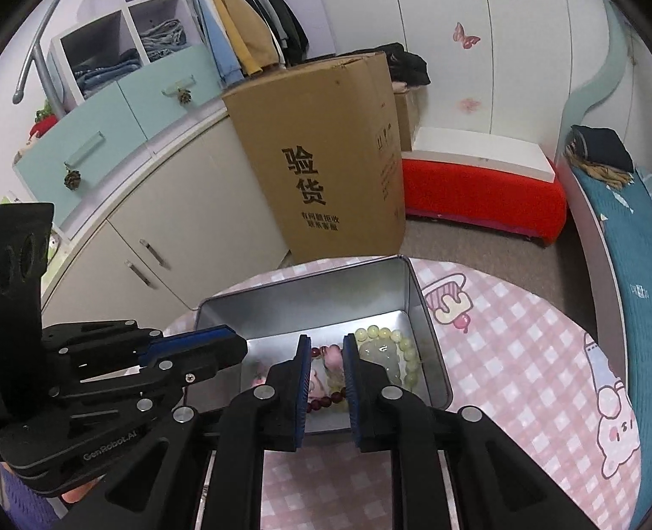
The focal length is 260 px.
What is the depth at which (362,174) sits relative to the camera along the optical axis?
2.361 feet

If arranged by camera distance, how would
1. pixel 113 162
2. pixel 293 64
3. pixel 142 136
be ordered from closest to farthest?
pixel 113 162 < pixel 142 136 < pixel 293 64

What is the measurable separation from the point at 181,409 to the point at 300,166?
31.45 inches

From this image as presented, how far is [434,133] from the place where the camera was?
1.06 metres

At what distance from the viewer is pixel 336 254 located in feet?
3.47

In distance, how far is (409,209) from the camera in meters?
1.16

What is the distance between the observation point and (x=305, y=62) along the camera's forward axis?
39.13 inches

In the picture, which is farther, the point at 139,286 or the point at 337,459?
the point at 139,286

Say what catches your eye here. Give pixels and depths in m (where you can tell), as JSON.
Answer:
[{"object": "pink checked tablecloth", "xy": [517, 332], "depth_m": 0.162}, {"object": "pale green bead bracelet", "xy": [404, 351]}, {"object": "metal tin", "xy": [423, 315], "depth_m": 0.130}]

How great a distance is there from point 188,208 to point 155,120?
31.8 cm

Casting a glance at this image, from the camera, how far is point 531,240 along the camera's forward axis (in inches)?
39.01

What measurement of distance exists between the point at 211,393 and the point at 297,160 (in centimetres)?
73.8

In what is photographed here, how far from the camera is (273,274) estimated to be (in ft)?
0.87

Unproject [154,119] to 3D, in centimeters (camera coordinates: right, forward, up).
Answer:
(-52.1, 58.8, 45.2)

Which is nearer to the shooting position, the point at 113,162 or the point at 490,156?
the point at 113,162

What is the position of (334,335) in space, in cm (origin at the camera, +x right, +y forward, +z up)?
(0.7, 20.3, -5.6)

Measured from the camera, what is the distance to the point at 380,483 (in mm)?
123

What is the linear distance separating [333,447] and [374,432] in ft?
0.37
